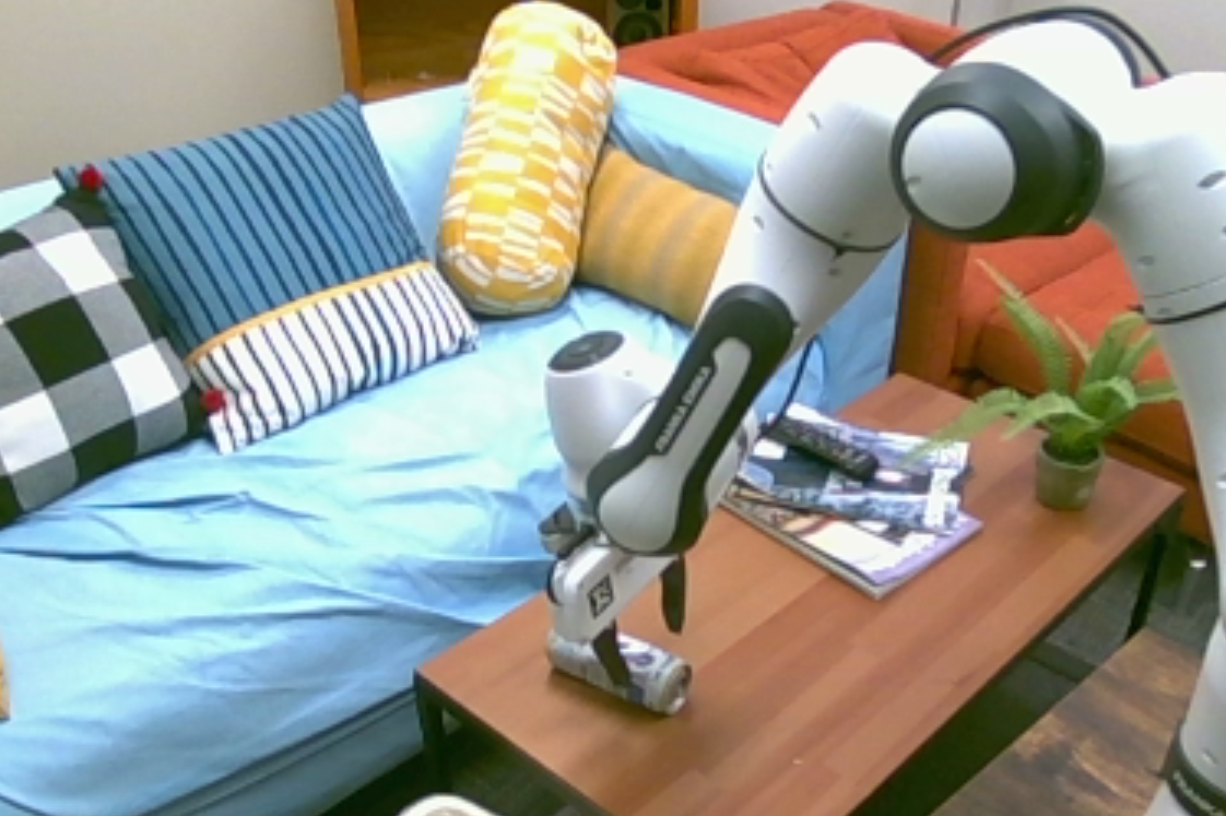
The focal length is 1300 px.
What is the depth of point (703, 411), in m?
0.94
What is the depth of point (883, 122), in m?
0.81
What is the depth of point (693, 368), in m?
0.92
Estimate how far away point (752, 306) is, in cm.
88.9
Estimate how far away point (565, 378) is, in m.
1.06
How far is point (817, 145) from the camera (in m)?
0.84
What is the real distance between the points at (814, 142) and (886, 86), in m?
0.06
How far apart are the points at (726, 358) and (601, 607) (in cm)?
33.1
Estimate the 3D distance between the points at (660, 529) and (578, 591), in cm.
16.3
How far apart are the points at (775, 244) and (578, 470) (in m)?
0.31
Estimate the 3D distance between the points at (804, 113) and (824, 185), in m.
0.05
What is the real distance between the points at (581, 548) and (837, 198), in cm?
42.1
